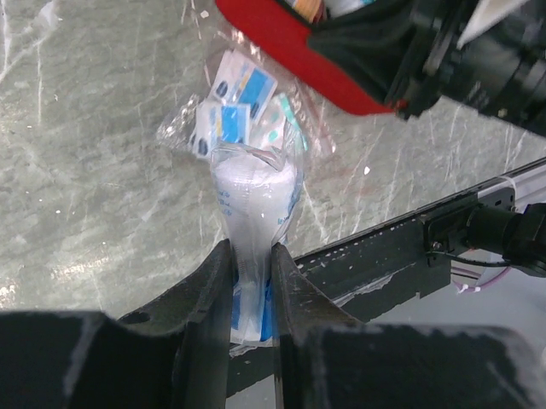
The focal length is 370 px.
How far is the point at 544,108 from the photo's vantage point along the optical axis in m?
0.208

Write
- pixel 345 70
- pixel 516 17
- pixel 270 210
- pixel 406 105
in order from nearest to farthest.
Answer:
pixel 270 210 → pixel 516 17 → pixel 406 105 → pixel 345 70

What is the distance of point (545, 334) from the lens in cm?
74.1

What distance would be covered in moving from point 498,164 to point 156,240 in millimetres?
517

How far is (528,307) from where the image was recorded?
0.687 m

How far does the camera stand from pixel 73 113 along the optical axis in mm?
288

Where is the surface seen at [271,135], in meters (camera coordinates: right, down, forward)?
(-0.001, -0.069, 0.367)

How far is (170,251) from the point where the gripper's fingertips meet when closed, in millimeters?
217

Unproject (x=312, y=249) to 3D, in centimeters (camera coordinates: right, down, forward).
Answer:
(4.6, 5.1, 42.4)

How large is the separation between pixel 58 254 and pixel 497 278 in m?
0.636

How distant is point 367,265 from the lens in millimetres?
467

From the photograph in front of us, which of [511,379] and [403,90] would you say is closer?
[511,379]

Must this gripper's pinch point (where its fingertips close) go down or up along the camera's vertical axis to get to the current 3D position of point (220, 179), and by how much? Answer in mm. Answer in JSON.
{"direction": "up", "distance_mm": 27}

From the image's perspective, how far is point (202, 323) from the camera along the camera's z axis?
0.070 m

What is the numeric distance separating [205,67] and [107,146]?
11.0cm

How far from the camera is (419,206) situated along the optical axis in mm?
497

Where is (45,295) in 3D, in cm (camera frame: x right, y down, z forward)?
(-18.9, 7.5, 30.1)

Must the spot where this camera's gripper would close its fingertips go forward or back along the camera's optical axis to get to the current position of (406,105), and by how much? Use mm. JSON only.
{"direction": "forward", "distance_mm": 105}

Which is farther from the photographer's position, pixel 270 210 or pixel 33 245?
pixel 33 245

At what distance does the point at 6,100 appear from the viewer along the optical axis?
0.875ft

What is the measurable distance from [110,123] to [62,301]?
0.512ft

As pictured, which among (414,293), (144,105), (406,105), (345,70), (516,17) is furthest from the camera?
(414,293)

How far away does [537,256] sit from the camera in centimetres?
43.0

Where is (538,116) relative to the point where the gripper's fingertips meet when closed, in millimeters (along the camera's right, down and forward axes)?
(161, -69, 63)

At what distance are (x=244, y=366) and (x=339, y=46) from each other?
332mm

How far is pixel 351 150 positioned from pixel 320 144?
0.143 feet

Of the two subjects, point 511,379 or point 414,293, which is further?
point 414,293
